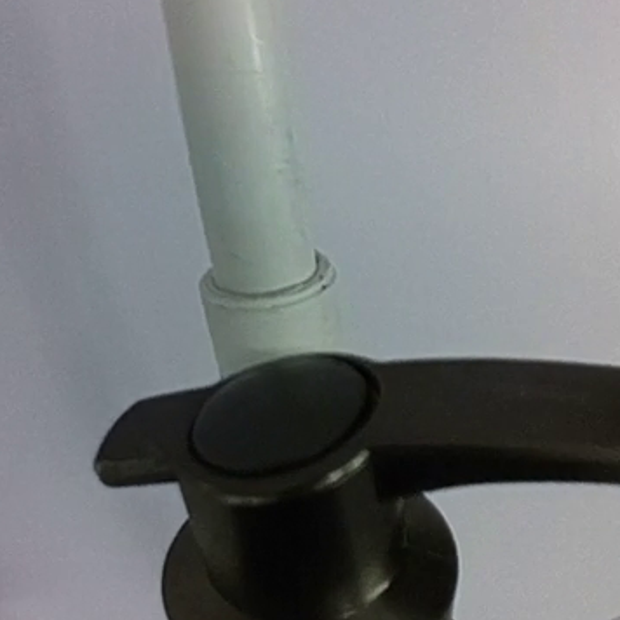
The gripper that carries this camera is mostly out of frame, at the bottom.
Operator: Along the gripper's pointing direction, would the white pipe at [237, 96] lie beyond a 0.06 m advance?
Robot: No.
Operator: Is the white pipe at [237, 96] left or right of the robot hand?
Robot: Left.
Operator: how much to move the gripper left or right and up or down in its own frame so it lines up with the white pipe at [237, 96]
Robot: Left 0.016 m, up 0.076 m.
